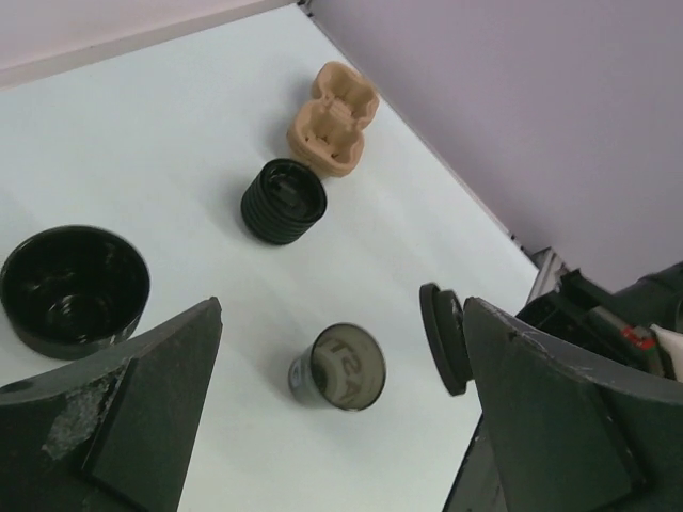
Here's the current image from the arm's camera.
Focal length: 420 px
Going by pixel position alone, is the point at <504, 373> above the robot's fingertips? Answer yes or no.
No.

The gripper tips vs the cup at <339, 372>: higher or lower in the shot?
Higher.

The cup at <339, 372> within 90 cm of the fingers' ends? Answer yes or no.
Yes.

